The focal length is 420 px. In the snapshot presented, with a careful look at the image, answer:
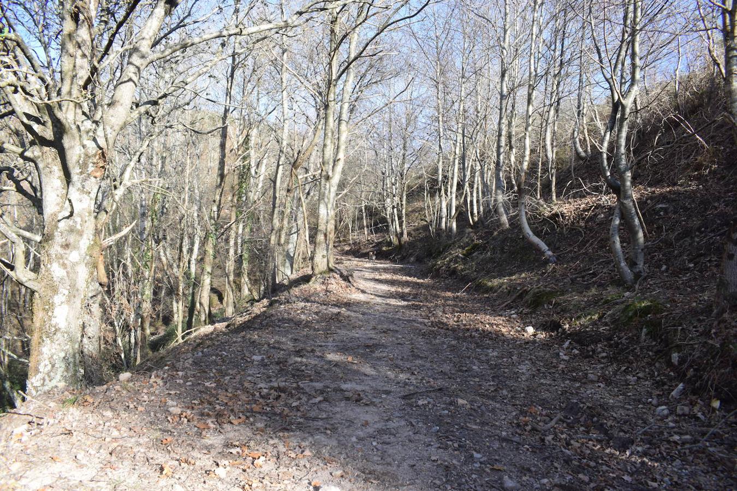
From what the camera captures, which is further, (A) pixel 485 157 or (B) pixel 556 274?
(A) pixel 485 157

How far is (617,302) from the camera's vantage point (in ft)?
20.4

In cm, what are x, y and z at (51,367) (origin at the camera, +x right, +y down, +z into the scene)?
(-315, 122, 415)

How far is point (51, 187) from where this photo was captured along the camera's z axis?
4367 mm

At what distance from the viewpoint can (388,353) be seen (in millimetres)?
5891

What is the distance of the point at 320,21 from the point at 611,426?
20.8ft

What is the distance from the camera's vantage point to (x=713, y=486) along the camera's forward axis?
293cm

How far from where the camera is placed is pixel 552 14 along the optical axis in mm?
11977

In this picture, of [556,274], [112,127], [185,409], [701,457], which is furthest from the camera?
[556,274]

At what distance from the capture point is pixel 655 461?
327cm

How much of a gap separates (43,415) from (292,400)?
208 cm

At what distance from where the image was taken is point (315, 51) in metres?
13.7

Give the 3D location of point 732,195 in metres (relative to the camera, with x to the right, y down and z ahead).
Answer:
(6.31, -0.86, 7.23)

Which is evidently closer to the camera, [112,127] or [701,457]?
[701,457]

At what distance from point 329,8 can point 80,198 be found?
3.57 meters

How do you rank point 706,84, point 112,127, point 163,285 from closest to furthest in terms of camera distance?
point 112,127, point 706,84, point 163,285

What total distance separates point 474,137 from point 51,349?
1737 centimetres

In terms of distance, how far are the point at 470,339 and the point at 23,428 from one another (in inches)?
219

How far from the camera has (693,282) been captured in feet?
19.4

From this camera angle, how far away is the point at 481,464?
126 inches

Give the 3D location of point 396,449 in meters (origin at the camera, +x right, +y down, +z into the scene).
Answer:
(0.22, 1.65, 3.38)

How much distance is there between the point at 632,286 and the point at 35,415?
7.60 metres

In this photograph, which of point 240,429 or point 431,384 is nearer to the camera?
point 240,429
